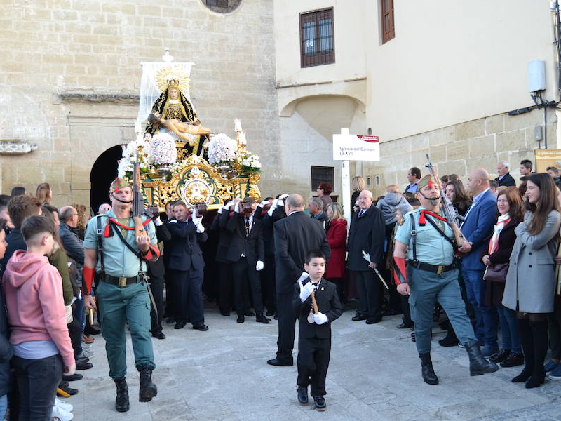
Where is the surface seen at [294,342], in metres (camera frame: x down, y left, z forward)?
(1.49, -0.15, 6.32)

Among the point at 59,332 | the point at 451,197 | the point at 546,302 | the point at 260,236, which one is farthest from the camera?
the point at 260,236

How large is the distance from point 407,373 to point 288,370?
1.19m

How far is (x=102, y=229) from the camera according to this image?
4.98 metres

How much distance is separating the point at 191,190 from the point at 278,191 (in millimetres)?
6945

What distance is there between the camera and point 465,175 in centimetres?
1146

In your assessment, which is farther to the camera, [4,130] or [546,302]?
[4,130]

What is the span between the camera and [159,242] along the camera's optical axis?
7.46 meters

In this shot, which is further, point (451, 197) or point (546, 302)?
point (451, 197)

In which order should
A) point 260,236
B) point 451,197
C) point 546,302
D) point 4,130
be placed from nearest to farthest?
1. point 546,302
2. point 451,197
3. point 260,236
4. point 4,130

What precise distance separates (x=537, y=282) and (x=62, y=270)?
4011mm

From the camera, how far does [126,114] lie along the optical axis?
47.3ft

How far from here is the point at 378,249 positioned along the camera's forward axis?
7.66 m

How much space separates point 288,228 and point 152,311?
2.49 m

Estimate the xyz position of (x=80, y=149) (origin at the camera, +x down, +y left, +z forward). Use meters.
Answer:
(-1.52, 5.02, 14.07)

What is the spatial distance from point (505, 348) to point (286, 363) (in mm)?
2267

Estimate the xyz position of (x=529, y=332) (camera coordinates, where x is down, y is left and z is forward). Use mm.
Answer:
(1117, -2269, 5092)

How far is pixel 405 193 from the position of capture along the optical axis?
8.84 m

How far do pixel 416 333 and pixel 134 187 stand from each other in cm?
296

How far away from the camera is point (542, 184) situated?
16.2ft

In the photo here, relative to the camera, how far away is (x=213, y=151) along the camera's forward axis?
9.25m

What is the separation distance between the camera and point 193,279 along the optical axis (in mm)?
7826

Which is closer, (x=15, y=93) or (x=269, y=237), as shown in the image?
(x=269, y=237)
